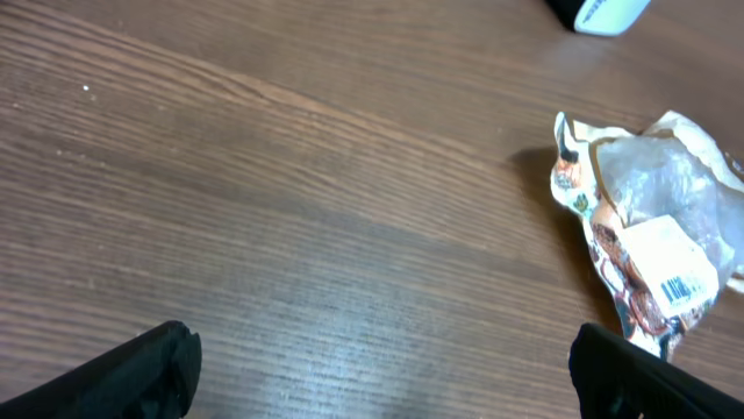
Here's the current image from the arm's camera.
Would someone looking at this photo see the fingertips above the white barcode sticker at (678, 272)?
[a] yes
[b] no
[b]
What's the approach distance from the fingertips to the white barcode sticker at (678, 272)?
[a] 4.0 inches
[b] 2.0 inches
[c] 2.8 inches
[a]
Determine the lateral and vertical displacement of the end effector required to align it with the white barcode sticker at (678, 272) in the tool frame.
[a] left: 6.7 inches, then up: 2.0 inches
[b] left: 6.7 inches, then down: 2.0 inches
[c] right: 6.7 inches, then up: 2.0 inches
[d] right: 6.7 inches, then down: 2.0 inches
[d]
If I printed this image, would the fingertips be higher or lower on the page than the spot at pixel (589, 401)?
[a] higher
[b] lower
[a]
